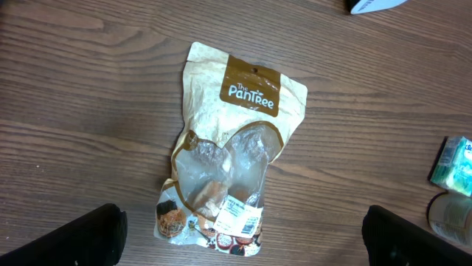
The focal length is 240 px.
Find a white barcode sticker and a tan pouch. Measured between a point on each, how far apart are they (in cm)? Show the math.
White barcode sticker: pixel (240, 215), depth ≈ 26.6 cm
Tan pouch: pixel (236, 148), depth ≈ 25.9 cm
Gap in the image plane ≈ 7.4 cm
Depth gap = 26.6 - 25.9 = 0.7 cm
Straight-line distance = √(gap in the image plane² + depth gap²) = √(7.4² + 0.7²) = 7.4 cm
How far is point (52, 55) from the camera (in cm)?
24.9
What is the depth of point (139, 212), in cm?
27.6
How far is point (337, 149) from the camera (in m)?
0.329
